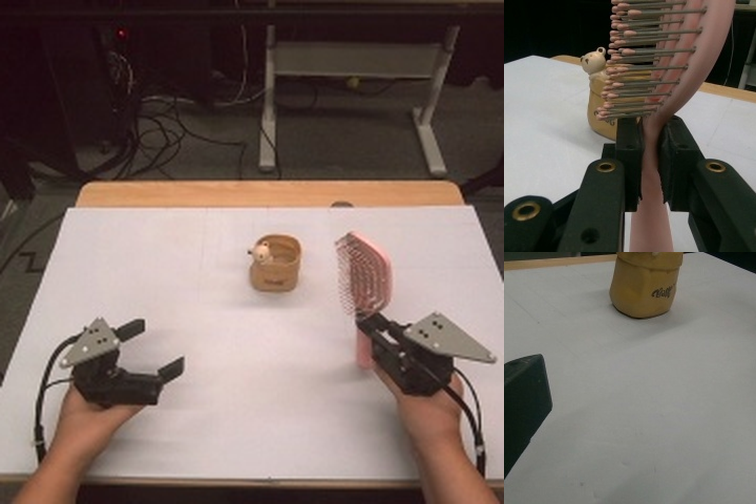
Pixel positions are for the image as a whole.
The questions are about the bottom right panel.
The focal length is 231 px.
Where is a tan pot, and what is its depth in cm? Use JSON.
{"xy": [647, 282], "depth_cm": 25.4}
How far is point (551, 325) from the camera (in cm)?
24.3
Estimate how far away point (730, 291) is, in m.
0.42
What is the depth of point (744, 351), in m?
0.27
